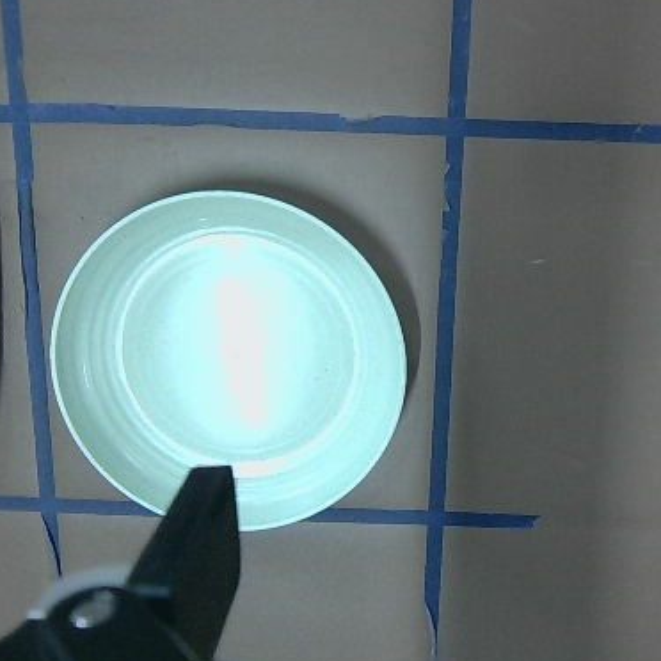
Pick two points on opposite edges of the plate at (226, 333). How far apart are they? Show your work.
Physical size ≈ 19.6 cm
Edge pixels: (55, 323), (403, 391)
Size in pixels = √((403 − 55)² + (391 − 323)²) = 355 px
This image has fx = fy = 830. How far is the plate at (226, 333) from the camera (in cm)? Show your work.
Depth = focal length × physical size ÷ size in pixels = 830 × 19.6 ÷ 355 = 45.8 cm
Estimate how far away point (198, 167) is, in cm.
46.0
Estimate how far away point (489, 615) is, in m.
0.530
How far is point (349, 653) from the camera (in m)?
0.537
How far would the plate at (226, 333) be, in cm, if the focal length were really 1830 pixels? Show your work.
Depth = focal length × physical size ÷ size in pixels = 1830 × 19.6 ÷ 355 = 101.0 cm
